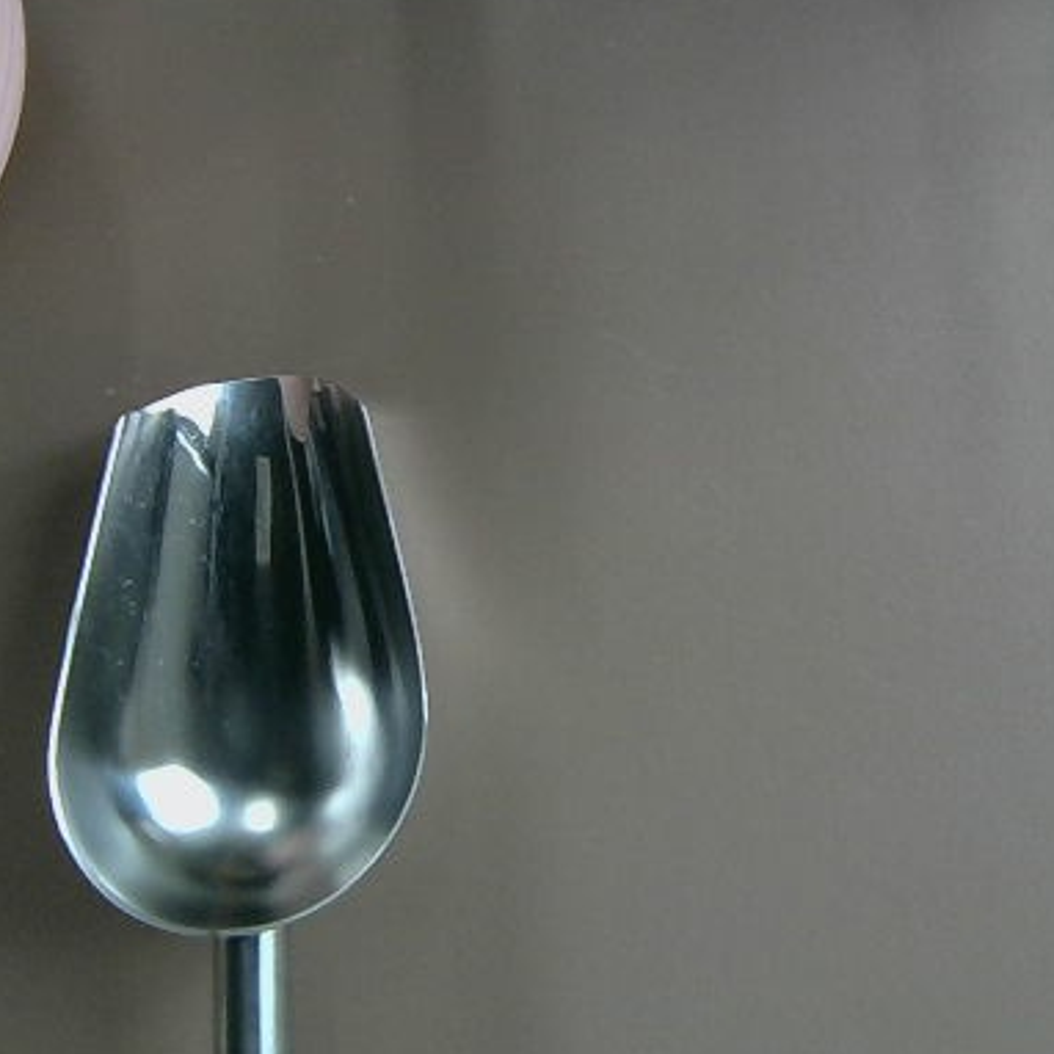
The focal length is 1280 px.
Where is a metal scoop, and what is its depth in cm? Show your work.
Pixel: (241, 710)
Edge pixels: (201, 932), (303, 379)
Size in pixels = √((303 - 201)² + (932 - 379)²) = 562 px
True size ≈ 14.7 cm
Distance = focal length · true size / size in pixels = 1280 · 14.7 / 562 = 33.5 cm
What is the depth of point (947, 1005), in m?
0.353
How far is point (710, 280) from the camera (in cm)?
36.9
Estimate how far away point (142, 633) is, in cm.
33.9
